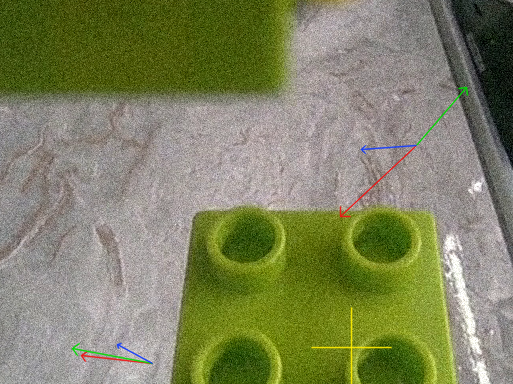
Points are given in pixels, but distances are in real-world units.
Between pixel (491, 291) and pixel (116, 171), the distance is 18 centimetres.
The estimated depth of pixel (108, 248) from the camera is 22 centimetres.
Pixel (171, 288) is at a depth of 22 centimetres.
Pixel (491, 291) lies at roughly 29 centimetres from the camera.
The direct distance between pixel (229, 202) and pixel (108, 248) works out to 6 centimetres.
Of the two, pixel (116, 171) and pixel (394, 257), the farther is pixel (116, 171).
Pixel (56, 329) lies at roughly 19 centimetres from the camera.
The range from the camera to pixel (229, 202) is 25 centimetres.
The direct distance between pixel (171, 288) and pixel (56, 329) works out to 4 centimetres.
